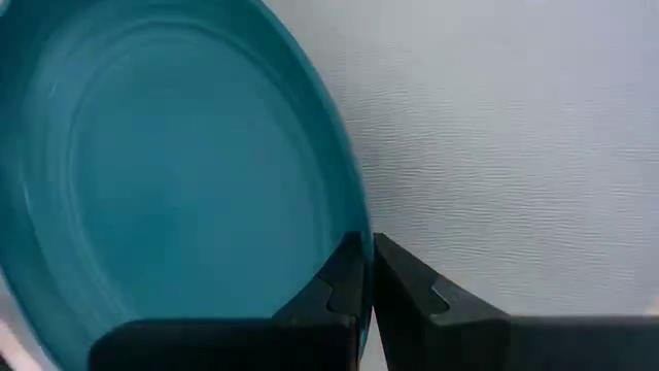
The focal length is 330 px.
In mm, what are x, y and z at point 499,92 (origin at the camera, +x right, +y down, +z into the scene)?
(73, -41, 143)

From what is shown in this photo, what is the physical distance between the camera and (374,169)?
0.15 meters

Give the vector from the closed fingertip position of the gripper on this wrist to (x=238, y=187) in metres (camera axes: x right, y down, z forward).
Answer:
(-0.048, -0.019, 0.027)

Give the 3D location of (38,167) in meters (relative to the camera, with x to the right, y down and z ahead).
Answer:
(-0.141, -0.010, 0.159)

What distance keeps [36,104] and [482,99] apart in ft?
0.66

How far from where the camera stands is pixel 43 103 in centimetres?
15.2

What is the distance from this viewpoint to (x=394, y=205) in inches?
6.08

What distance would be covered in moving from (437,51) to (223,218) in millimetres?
117

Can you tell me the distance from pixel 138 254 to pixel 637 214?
0.722 feet

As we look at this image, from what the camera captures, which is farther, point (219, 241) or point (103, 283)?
point (103, 283)

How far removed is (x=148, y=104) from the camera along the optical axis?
0.469 ft

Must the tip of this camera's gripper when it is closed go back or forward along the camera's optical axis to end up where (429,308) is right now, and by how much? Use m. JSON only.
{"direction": "back", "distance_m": 0.050}

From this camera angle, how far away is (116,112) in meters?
0.15

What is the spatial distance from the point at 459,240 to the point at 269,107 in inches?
3.99

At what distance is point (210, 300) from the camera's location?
146 millimetres

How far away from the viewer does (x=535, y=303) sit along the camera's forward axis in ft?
0.48

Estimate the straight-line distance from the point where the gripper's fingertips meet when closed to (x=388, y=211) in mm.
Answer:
49

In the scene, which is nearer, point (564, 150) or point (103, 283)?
point (564, 150)

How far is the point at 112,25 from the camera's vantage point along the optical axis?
139mm

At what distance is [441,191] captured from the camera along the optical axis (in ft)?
0.49

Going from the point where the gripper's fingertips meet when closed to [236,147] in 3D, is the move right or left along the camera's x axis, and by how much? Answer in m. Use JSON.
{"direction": "left", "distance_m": 0.049}

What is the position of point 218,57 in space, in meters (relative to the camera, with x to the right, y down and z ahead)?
(-0.045, -0.052, 0.132)

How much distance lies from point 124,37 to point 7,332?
19.4 cm

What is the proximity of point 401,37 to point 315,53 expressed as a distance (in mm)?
39
